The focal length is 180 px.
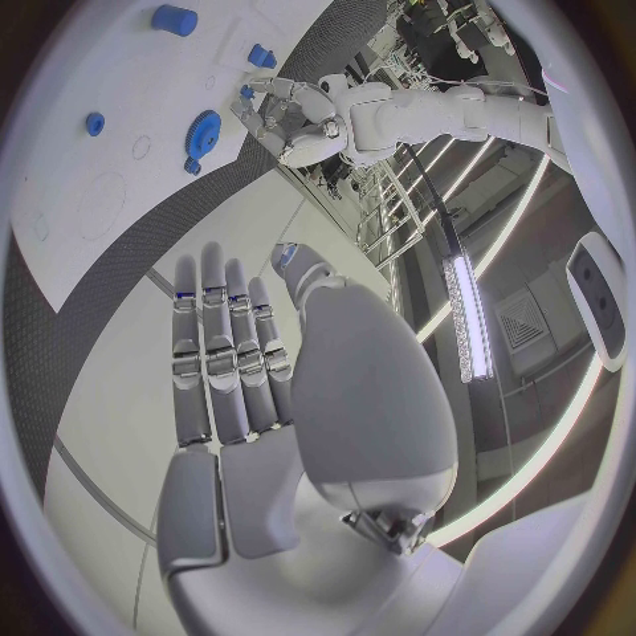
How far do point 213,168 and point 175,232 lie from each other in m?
0.120

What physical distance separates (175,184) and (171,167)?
3.5 cm

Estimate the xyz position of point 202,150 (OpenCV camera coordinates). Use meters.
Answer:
(-0.141, -0.171, 0.163)

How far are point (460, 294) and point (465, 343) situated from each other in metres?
0.144

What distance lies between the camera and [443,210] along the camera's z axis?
57.1cm

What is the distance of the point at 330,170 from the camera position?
5.508ft

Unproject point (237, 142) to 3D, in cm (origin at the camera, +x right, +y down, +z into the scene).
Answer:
(-14.1, -26.5, 25.8)

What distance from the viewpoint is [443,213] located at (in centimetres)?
57.6

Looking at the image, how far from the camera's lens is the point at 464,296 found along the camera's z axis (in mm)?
498

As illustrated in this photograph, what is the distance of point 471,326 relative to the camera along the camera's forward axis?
46.6 centimetres

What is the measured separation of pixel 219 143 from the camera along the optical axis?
21.3cm

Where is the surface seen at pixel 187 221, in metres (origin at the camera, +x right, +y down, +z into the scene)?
(-0.250, -0.153, 0.287)

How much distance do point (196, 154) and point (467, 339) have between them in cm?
77.6

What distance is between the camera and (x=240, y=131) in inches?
9.39

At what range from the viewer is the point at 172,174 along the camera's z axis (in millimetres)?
165

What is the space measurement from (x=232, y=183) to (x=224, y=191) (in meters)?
0.028

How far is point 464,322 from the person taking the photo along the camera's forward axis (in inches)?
19.14
